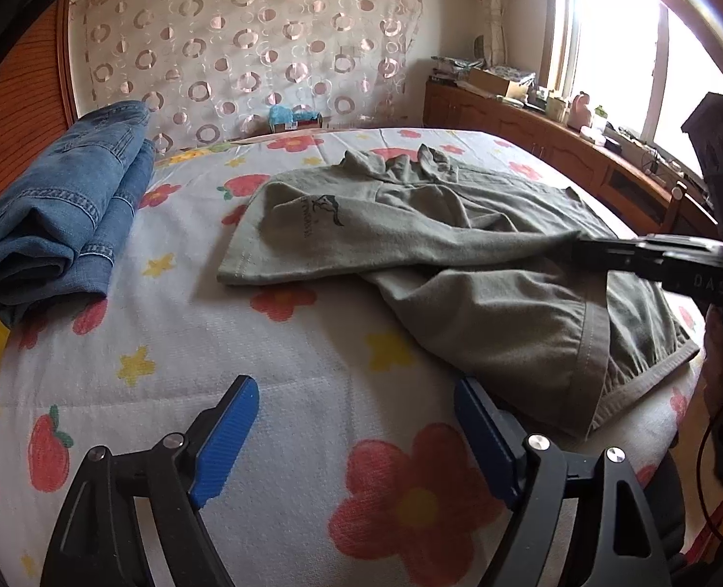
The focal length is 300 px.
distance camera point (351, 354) I'd estimate 0.138 m.
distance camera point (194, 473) I'd estimate 0.060 m.
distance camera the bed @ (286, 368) I'd estimate 0.130 m.
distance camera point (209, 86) I'd estimate 1.414 m.
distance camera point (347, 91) I'd estimate 1.756 m.
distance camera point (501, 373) I'd estimate 0.116 m.
